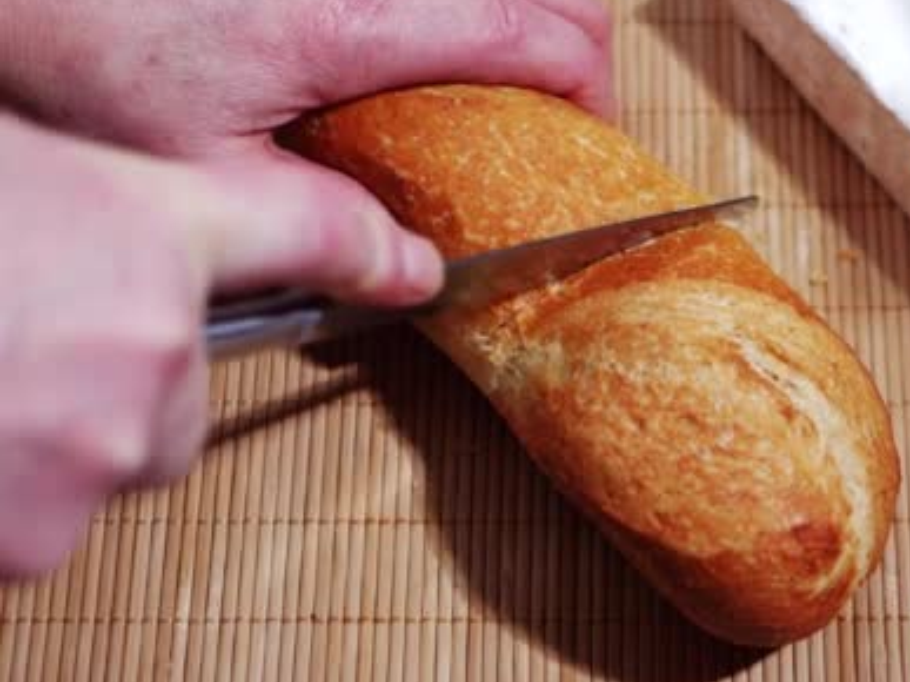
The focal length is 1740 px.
**Give me the range from the camera to the loaf of bread. Use inches. Roughly is fine.**
18

**Of the two, the spot at (553, 146) and the knife handle, which is closest to the camera?**
knife handle

**What depth would a depth sensor at the camera report for the spot at (262, 109)? Use inches. Roughly is fine.**
19

